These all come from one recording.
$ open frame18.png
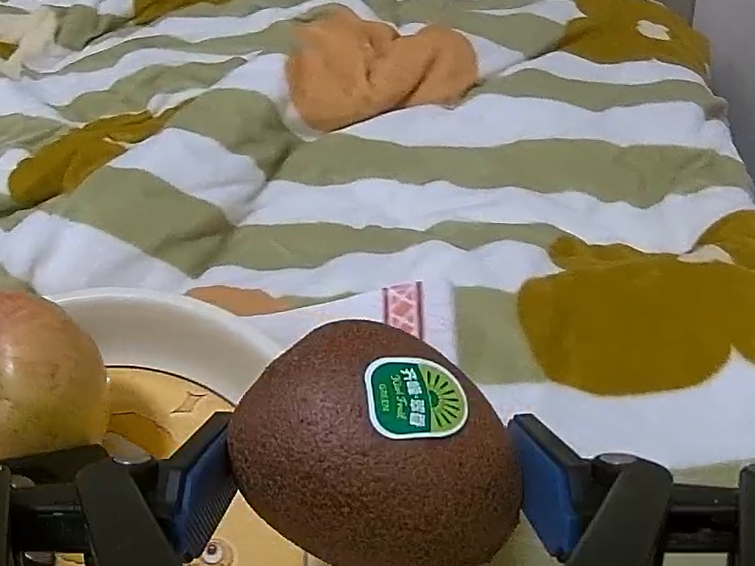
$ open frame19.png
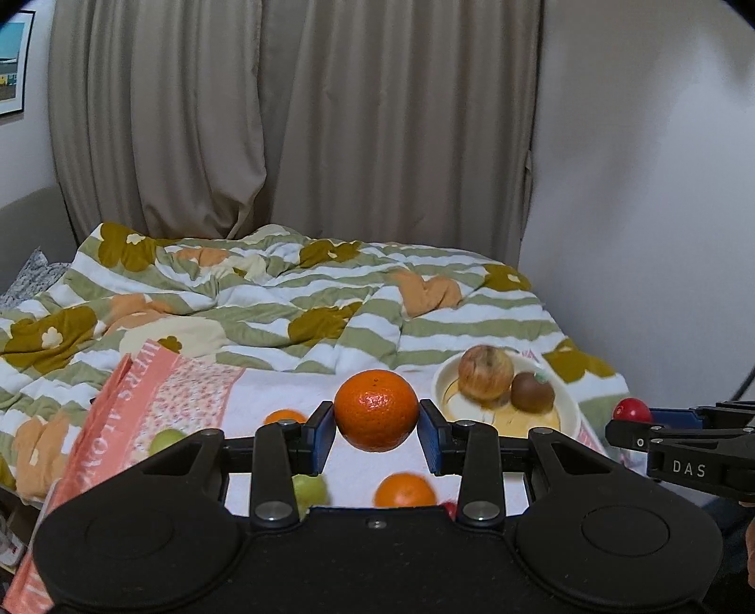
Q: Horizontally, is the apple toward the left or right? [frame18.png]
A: left
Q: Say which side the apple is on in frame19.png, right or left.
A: right
